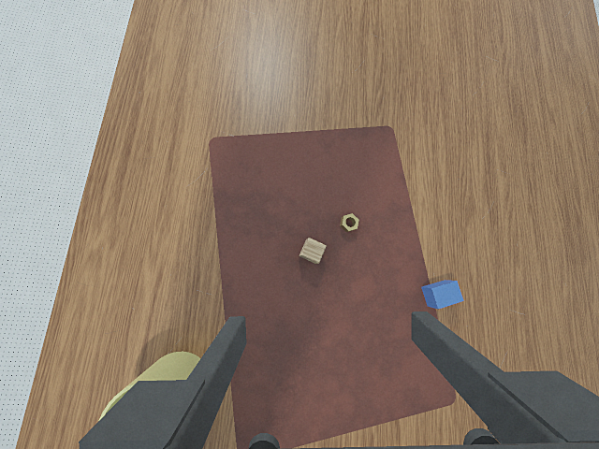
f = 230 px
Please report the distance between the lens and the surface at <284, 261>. 35.7 cm
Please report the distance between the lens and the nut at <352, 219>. 37.5 cm
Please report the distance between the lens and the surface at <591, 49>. 53.1 cm
